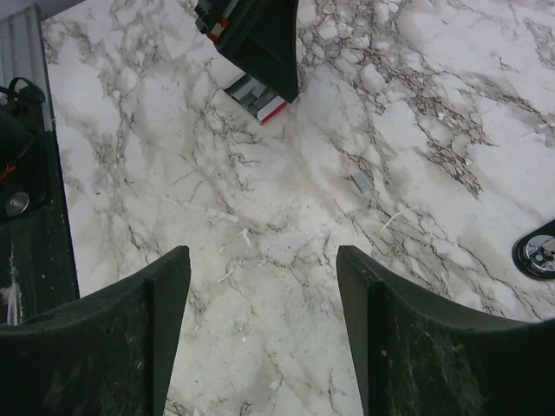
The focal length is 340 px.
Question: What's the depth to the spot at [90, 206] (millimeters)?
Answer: 375 millimeters or so.

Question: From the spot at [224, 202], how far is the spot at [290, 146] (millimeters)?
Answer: My estimate is 90 millimeters.

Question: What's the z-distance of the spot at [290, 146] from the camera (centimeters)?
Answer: Somewhere near 35.3 centimeters.

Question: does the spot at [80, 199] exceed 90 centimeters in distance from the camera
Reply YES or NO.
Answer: NO

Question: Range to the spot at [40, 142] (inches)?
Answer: Close to 16.6 inches.

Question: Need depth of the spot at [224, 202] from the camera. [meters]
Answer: 0.343 meters or so.

